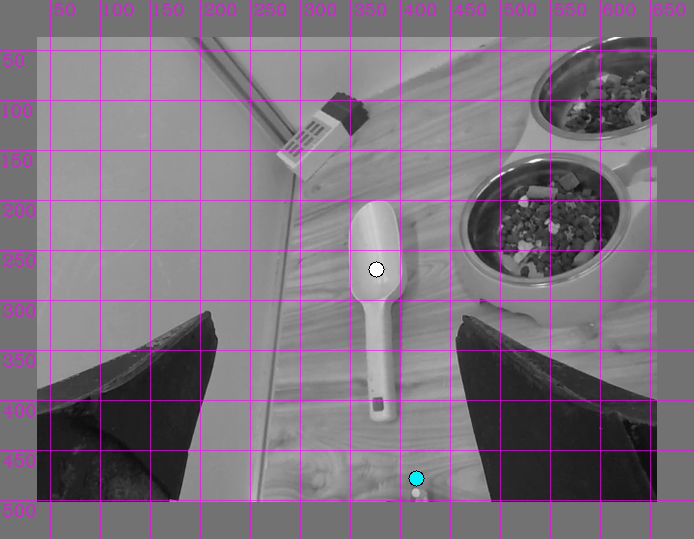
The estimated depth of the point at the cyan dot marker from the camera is 36 centimeters.
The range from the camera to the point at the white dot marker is 43 centimeters.
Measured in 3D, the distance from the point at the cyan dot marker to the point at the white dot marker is 20 centimeters.
